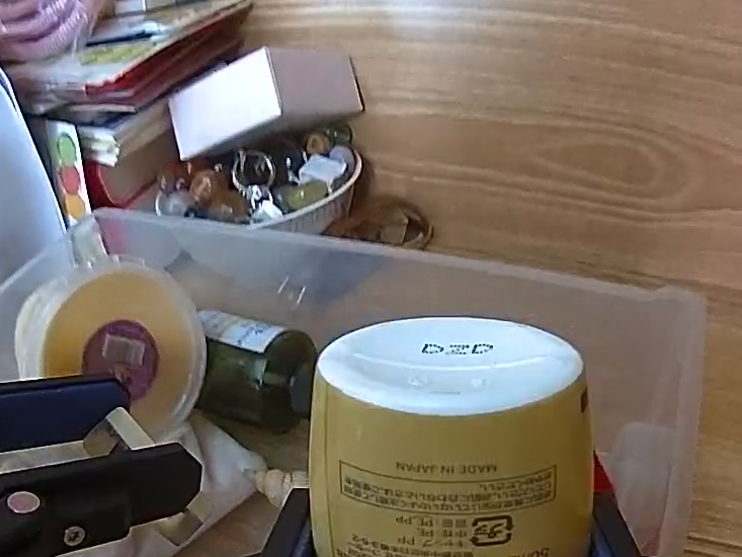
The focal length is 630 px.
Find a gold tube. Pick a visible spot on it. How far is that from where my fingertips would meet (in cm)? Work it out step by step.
Where the fingertips would meet: at (451, 528), depth ≈ 12.9 cm
Gold tube: at (451, 543), depth ≈ 8.9 cm
Ahead = object depth - fingertip depth = 8.9 - 12.9 = -4.0 cm
Right of the fingertips ≈ 0.0 cm
Down from the fingertips ≈ -0.9 cm
Straight-line distance = √(ahead² + right² + down²) = √((-4.0)² + 0.0² + (-0.9)²) = 4.1 cm
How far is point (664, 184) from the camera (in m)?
0.290
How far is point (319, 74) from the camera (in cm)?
28.4
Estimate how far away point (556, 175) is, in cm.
30.8
